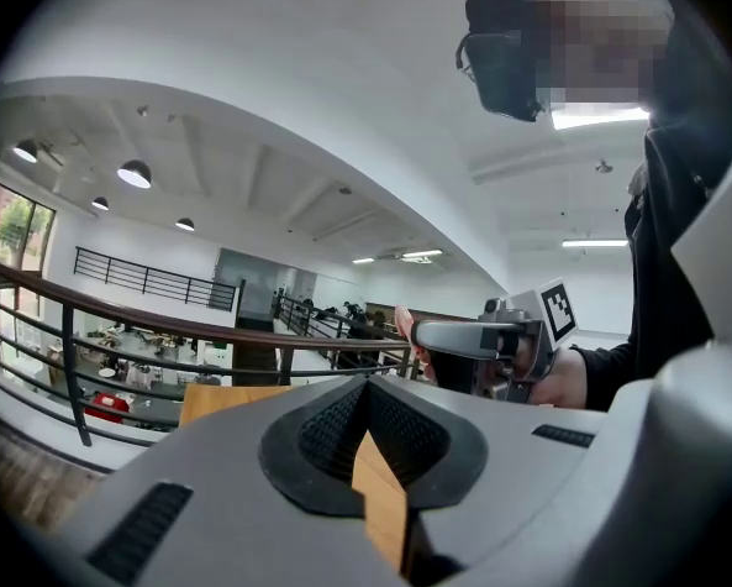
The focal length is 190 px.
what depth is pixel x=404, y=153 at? 1.27 metres.
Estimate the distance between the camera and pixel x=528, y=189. 1.72 metres.
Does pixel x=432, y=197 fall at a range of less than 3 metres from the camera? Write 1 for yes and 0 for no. 1
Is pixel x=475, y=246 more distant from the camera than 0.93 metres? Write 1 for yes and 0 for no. 1
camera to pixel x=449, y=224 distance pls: 1.69 metres.
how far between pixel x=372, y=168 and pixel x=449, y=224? 1.00 metres.
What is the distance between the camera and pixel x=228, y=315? 3.66 metres.
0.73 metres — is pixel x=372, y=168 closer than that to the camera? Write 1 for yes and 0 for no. 0
